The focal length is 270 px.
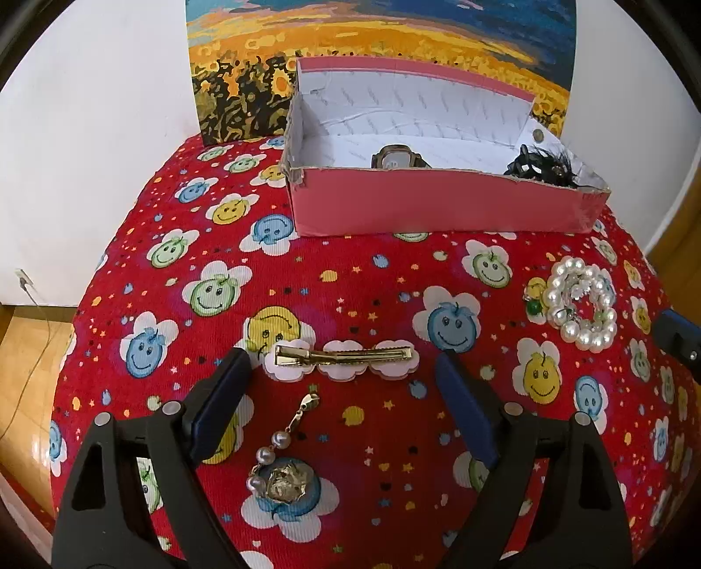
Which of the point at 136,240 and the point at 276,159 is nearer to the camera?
the point at 136,240

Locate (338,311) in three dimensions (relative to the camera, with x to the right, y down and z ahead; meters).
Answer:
(-0.002, 0.016, 0.133)

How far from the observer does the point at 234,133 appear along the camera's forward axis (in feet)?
0.87

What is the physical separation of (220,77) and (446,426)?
356 mm

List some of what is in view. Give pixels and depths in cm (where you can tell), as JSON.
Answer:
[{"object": "watch", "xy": [398, 157], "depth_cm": 19.0}, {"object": "pearl bracelet", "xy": [580, 302]}, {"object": "pink cardboard box", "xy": [438, 205], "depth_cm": 14.7}, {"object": "pearl-and-gold earring", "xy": [287, 484], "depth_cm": 8.2}, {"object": "gold hair clip", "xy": [344, 355], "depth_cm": 11.3}]

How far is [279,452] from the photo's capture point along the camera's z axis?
0.304 ft

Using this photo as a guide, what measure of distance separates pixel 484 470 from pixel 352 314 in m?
0.10

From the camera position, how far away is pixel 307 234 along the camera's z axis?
0.528ft

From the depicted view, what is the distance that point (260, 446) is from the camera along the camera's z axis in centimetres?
9.4

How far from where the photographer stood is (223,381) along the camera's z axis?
0.09 meters

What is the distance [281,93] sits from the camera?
0.24 m

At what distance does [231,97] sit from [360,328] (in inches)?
11.12

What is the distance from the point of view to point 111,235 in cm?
41.4

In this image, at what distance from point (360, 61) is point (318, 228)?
0.608 ft

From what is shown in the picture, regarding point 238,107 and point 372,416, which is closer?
point 372,416

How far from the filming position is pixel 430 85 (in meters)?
0.22

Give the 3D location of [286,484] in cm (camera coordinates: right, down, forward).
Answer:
(-2.2, 8.0, 8.2)
